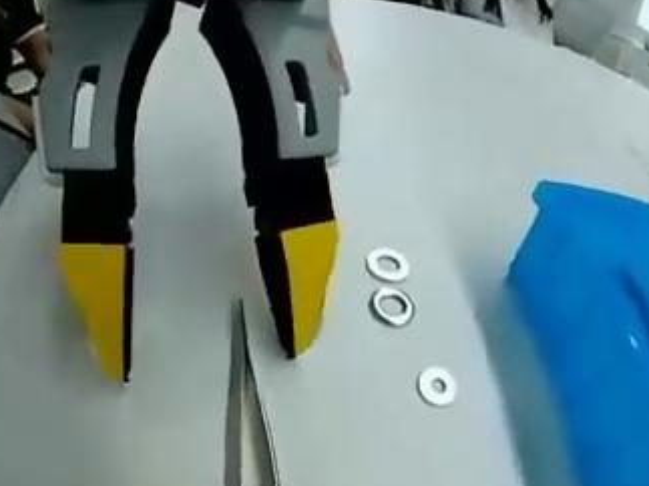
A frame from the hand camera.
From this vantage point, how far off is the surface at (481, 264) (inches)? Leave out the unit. 8.1
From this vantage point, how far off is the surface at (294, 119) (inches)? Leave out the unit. 5.3
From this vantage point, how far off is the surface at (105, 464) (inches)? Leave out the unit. 4.4
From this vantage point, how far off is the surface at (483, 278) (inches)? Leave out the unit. 7.8
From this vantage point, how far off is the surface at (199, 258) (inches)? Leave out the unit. 7.2
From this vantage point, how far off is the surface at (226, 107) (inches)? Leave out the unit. 11.4
